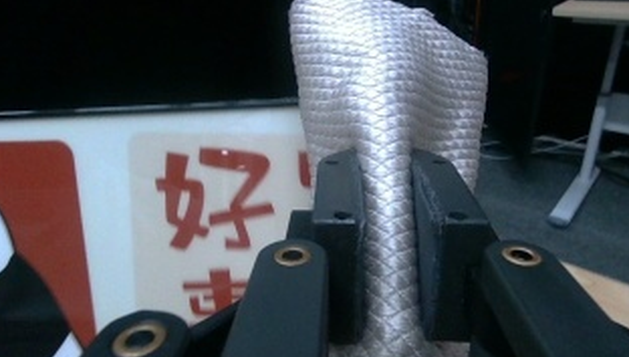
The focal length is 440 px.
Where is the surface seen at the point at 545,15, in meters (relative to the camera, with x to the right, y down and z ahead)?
(0.757, -0.535, 1.378)

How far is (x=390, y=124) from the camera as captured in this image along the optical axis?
0.097m

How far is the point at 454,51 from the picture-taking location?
12.1 centimetres

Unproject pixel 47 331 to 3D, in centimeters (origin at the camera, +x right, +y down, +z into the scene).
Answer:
(-12.3, 7.1, 20.9)

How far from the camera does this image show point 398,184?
9.3cm

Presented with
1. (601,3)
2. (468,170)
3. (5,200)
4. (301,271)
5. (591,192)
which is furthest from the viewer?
(591,192)

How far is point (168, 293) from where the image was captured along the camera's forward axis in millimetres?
205

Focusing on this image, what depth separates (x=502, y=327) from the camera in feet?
0.203

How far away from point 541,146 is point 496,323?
6.991ft

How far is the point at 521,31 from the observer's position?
61.72 inches

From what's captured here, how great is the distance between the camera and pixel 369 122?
0.321 ft

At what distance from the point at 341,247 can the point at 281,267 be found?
13mm

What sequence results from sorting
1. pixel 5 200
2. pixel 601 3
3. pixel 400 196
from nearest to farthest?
pixel 400 196 < pixel 5 200 < pixel 601 3

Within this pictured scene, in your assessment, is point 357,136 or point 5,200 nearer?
point 357,136

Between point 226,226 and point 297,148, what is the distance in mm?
48

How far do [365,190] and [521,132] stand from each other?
176.3cm

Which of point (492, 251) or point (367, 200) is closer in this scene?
point (492, 251)

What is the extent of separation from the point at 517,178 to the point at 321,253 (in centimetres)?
192.3

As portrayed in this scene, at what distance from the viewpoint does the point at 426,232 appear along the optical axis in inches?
3.25

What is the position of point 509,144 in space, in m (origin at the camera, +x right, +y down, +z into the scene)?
(0.819, -0.144, 1.792)

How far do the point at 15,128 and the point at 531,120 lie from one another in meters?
1.661

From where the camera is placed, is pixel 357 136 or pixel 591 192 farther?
pixel 591 192

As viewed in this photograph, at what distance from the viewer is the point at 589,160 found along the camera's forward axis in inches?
63.99
